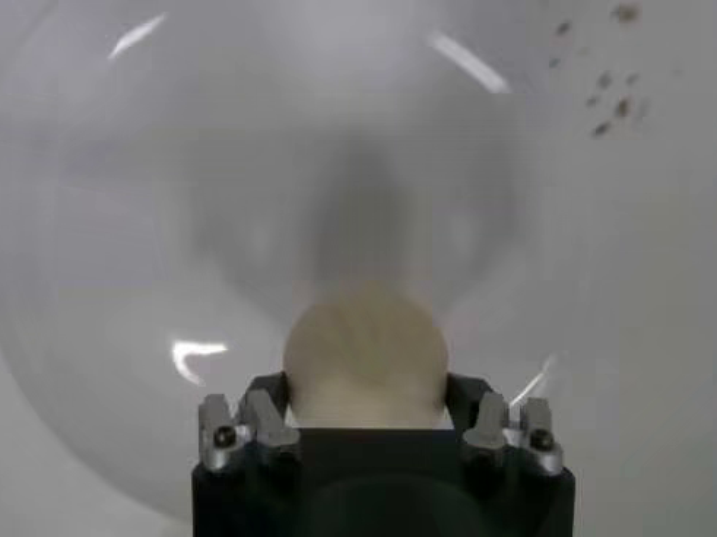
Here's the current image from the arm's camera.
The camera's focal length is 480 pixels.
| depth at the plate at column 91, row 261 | 25.4 centimetres. |
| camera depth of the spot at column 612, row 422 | 30.8 centimetres. |
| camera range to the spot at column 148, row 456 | 26.6 centimetres. |
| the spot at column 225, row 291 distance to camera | 26.7 centimetres. |
